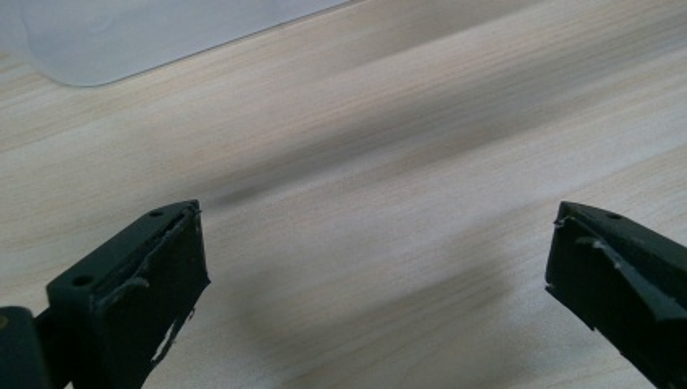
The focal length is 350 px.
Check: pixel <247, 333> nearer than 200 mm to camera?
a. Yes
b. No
a.

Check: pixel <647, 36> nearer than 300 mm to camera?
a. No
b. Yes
b.

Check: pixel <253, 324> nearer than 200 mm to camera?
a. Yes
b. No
a.

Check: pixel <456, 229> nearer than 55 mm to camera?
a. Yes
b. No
b.

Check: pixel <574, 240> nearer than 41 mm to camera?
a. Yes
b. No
b.

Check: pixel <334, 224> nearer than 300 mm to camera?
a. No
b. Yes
b.

